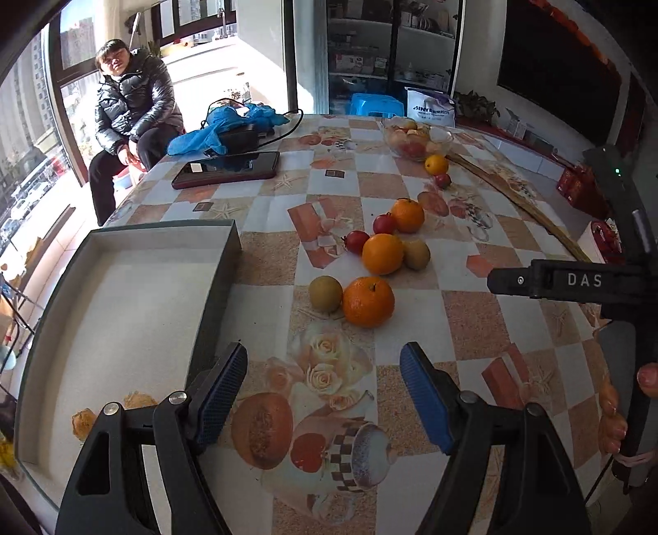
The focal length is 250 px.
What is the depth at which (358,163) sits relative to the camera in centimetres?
34.0

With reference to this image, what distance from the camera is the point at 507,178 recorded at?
35.2 centimetres

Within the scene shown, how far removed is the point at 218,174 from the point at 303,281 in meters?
0.223

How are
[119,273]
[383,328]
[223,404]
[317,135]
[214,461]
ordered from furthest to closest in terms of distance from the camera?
[317,135] → [119,273] → [383,328] → [214,461] → [223,404]

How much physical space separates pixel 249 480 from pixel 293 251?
189mm

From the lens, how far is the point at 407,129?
0.353m

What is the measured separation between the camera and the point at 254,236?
242 mm

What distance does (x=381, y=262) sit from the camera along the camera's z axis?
0.196m

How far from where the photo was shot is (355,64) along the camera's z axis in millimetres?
1255

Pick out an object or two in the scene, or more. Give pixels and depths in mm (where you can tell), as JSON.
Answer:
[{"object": "seated person", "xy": [132, 111]}, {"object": "dark tablet", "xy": [226, 168], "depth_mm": 321}, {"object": "grey tray", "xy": [230, 242], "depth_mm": 194}]

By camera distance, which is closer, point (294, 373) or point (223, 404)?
point (223, 404)

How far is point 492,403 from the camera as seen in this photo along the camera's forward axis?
0.464 ft

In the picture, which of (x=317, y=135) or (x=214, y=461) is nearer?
(x=214, y=461)

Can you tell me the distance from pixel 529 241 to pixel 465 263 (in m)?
0.140

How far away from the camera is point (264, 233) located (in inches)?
9.64

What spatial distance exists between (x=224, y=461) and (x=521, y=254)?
0.354 meters

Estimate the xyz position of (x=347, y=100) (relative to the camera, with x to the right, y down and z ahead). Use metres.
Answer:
(0.170, -1.251, 1.426)

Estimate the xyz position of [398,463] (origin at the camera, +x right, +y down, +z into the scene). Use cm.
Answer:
(4.7, 11.4, 12.3)
